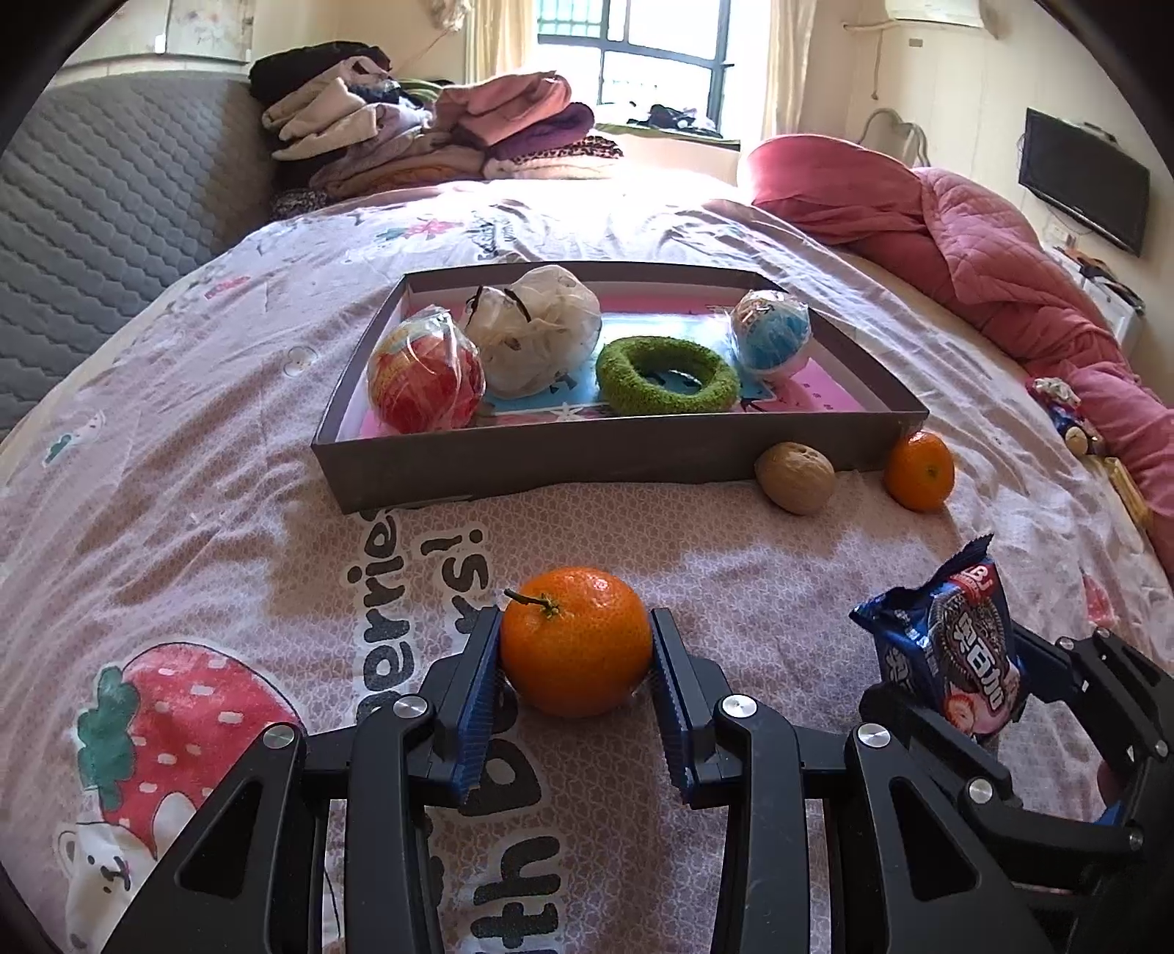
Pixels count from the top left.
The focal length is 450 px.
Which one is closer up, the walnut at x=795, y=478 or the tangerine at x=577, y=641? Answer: the tangerine
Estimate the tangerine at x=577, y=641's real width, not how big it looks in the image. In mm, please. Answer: 36 millimeters
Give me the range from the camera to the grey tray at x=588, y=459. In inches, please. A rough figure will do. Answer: 7 inches
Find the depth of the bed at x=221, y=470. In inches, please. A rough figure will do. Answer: 7 inches
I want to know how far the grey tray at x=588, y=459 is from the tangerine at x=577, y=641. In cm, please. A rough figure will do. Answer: 9 centimeters
